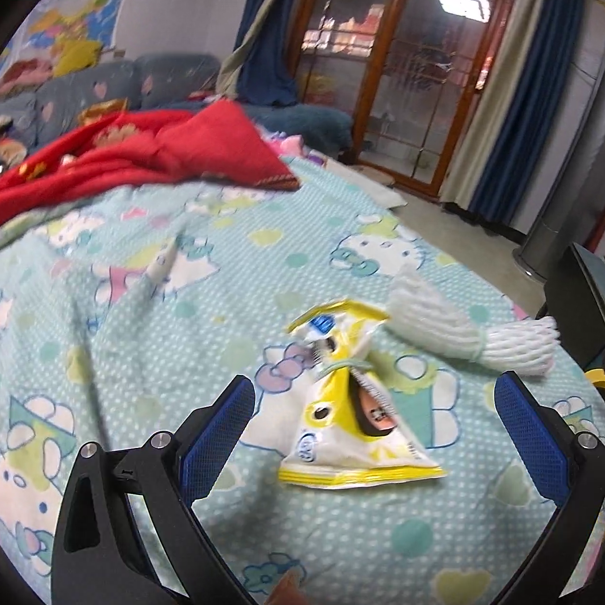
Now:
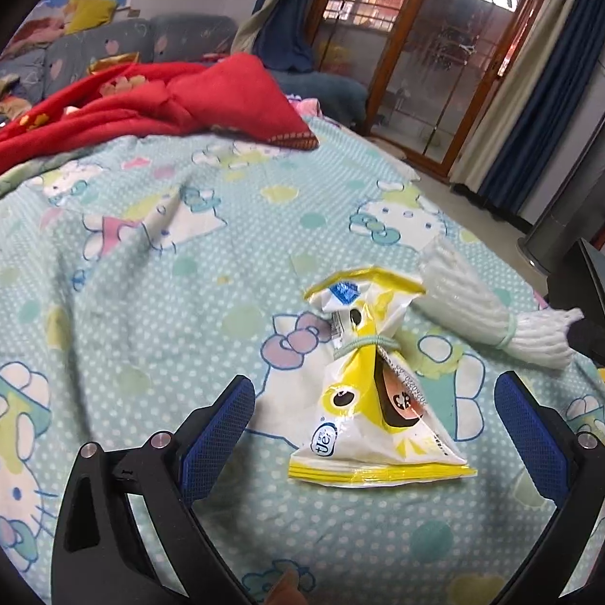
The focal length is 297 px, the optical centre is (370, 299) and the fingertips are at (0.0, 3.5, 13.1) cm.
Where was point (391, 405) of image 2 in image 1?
[367, 418]
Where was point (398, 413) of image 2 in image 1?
[373, 425]
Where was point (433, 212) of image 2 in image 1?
[410, 240]
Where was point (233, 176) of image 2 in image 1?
[223, 223]
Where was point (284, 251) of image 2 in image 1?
[272, 290]
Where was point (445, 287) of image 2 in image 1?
[412, 312]
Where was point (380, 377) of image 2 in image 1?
[355, 394]
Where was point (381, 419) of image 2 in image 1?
[356, 429]
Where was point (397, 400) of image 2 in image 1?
[374, 414]
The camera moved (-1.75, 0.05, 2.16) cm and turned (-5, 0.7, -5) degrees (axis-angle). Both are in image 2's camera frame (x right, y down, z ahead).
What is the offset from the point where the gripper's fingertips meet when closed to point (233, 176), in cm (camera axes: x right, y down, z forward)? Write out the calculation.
Match in image 1: (223, 223)
Lens distortion: too large to triangulate
Depth ~ 23.5 cm
Right of the camera ~ -12.7 cm
Down from the camera ~ -11.3 cm
From the fingertips = (right, down, depth) - fingertips = (-12.7, -11.3, 23.5) - (0.0, 3.5, 13.1) = (-12.7, -14.8, 10.4) cm
If I closed now, would that point be between the fingertips? no
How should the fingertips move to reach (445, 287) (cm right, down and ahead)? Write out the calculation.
Match in image 1: (412, 312)
Lens distortion: small
Without the rotation = (412, 312) rotated by (5, -0.7, 5) degrees = (408, 290)
Shift in x = 408 - 445 = -37 px
Pixels from centre = 408 - 370 = 38 px
Depth = (focal length * move right - pixels from centre * move ahead) / shift = (297 * (-1.75) - 38 * 2.16) / (-37) = (-519.75 - 82.08) / (-37) = -601.83 / (-37) = 16.3 cm
Right of the camera = (x - centre x) * depth / focal length = (445 - 370) * 16.3 / 297 = 4.1 cm
Down from the camera = (y - centre y) * depth / focal length = (287 - 299) * 16.3 / 297 = -0.7 cm
From the fingertips = (right, down, depth) - fingertips = (4.1, -0.7, 16.3) - (0.0, 3.5, 13.1) = (4.1, -4.2, 3.2) cm
If I closed now, would that point be between the fingertips? no
